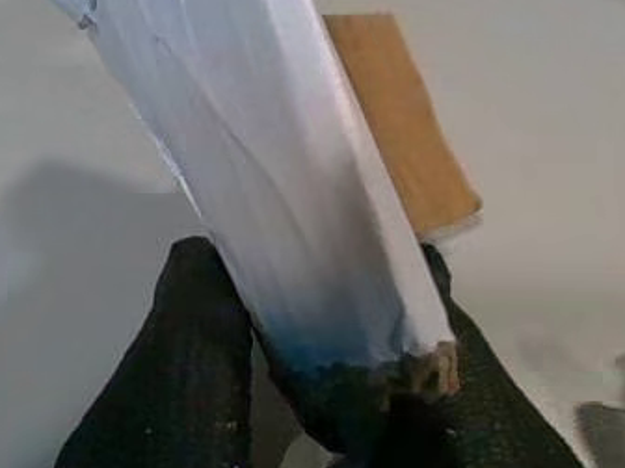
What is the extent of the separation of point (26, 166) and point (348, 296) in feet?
0.322

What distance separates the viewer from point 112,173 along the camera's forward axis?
0.143 m

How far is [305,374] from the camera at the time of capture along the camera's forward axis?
7.6 cm

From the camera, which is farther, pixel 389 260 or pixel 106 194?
pixel 106 194

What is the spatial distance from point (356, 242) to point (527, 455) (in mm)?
23

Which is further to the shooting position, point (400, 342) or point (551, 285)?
point (551, 285)

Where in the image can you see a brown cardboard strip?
[402, 132]

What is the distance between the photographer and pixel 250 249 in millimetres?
75

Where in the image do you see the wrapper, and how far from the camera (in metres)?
(209, 93), 0.074 metres

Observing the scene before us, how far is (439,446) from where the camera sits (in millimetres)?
65

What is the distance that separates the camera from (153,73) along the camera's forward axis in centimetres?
8.1

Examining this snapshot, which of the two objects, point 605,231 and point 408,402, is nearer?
point 408,402

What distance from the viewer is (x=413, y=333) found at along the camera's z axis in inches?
2.61

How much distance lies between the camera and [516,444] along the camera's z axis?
0.065 meters

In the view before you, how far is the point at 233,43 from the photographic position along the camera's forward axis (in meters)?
0.071

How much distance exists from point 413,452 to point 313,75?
0.113ft

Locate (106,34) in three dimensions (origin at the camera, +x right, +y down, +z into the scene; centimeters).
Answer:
(-2.4, -2.4, 8.7)

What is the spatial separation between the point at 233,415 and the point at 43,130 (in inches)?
4.18

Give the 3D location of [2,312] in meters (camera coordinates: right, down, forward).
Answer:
(-0.051, 0.013, 0.121)
